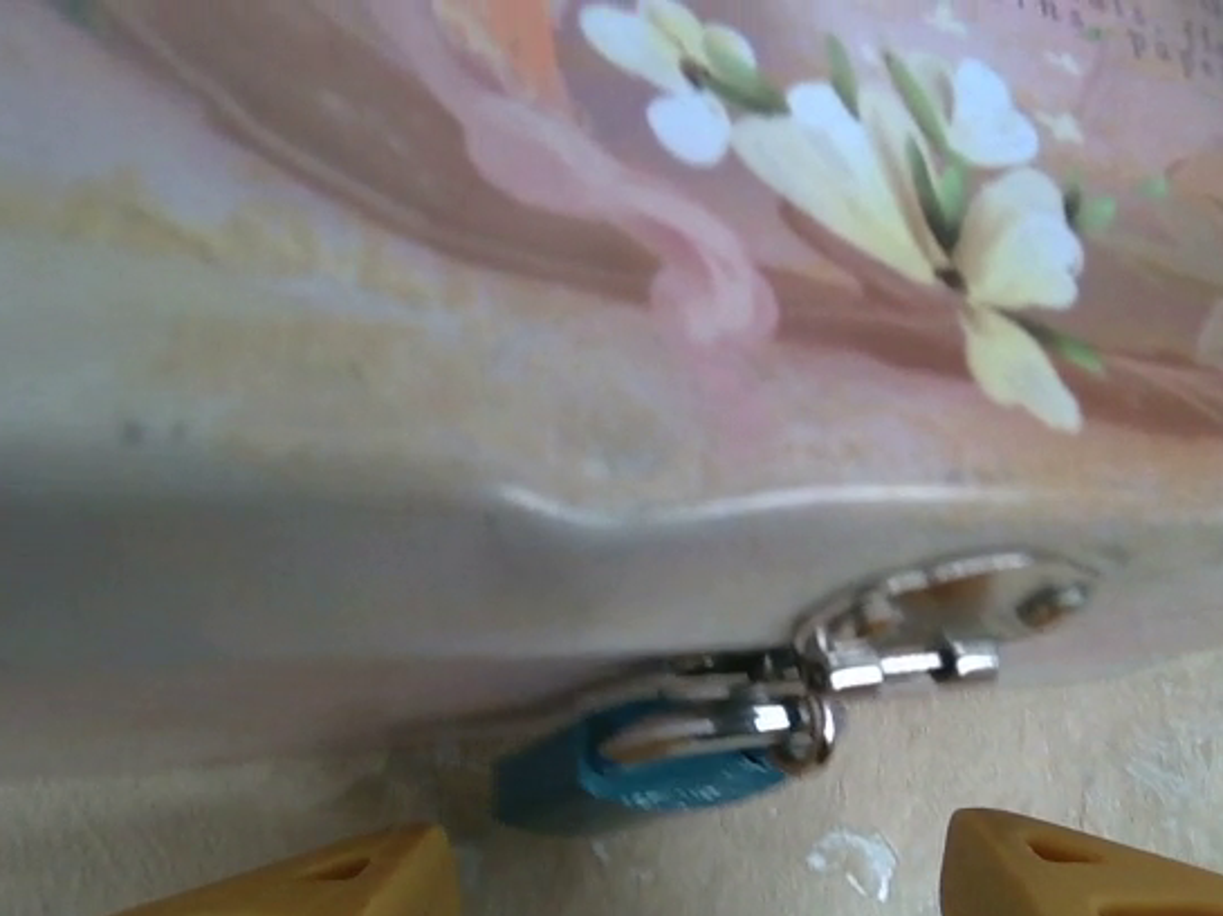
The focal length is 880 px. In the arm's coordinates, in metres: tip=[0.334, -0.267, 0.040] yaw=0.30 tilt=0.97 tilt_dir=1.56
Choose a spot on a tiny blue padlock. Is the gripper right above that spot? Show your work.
Tiny blue padlock: at (638, 775)
Where the gripper would land: (614, 884)
Gap right in the picture ≈ -0.009 m (as if seen from straight overhead; perspective puts the point's pixel right of the landing spot)
Gap up in the picture ≈ 0.007 m
Picture right, in the arm's axes = (cos(yaw), sin(yaw)) = (cos(0.30), sin(0.30)) = (0.955, 0.296)
Picture up, in the arm's axes = (-sin(yaw), cos(yaw)) = (-0.296, 0.955)
Move = gap right × picture right + gap up × picture up = -0.009 × (0.955, 0.296) + 0.007 × (-0.296, 0.955) = (-0.011, 0.004) m
Goal = tip + move = (0.334, -0.267) + (-0.011, 0.004) = (0.323, -0.263) m
Length of the move = √((-0.011)² + 0.004²) = 0.012 m
Lined up (within 0.02 m)? 0.012 < 0.02, so yes
